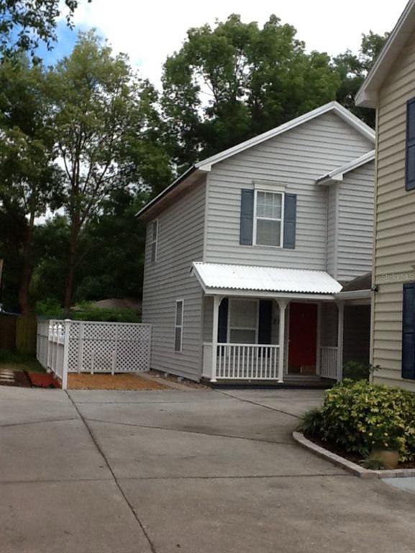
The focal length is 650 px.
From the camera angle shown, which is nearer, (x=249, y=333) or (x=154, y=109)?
(x=249, y=333)

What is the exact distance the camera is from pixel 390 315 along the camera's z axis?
434 inches

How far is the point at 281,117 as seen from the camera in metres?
33.2

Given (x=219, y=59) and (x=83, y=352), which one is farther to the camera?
(x=219, y=59)

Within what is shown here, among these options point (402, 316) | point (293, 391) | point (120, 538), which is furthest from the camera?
point (293, 391)

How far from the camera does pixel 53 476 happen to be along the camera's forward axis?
6797 mm

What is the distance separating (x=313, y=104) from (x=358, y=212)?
51.1 ft

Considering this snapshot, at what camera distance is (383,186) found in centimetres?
1141

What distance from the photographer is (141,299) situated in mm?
34000

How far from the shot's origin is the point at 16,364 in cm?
2394

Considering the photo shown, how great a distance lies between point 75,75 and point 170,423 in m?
23.7

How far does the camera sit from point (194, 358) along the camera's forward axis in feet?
59.2

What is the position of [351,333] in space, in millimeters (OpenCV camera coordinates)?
(4142, 1646, 18781)

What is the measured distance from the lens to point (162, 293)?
72.5 ft

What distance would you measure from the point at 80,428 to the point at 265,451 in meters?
2.92

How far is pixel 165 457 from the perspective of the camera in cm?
794

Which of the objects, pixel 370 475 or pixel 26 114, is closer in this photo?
pixel 370 475

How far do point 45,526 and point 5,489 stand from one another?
1.20 metres

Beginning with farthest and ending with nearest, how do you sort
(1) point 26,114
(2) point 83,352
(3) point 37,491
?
(1) point 26,114, (2) point 83,352, (3) point 37,491

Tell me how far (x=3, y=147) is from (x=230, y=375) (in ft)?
49.0

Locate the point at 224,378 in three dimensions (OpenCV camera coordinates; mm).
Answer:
(424, 2609, 16719)

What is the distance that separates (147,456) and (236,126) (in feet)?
87.1

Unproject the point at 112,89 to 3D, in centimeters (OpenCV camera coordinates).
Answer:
(-452, -889, 3106)
